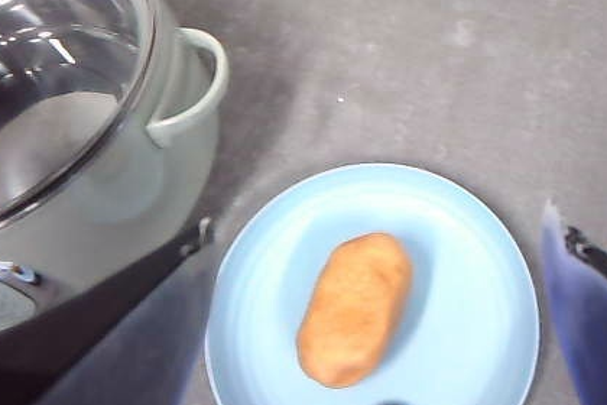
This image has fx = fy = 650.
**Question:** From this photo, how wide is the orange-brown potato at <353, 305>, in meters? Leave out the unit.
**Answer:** 0.051

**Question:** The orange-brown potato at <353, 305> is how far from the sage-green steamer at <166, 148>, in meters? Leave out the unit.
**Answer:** 0.140

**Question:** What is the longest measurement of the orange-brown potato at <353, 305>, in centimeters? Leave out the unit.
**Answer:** 9.0

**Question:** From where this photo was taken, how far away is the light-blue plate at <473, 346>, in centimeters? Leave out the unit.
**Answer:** 39.5

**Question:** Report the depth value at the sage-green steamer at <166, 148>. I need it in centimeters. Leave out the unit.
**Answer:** 37.9

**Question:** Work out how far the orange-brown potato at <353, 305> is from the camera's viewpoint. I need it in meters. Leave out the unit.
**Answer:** 0.359

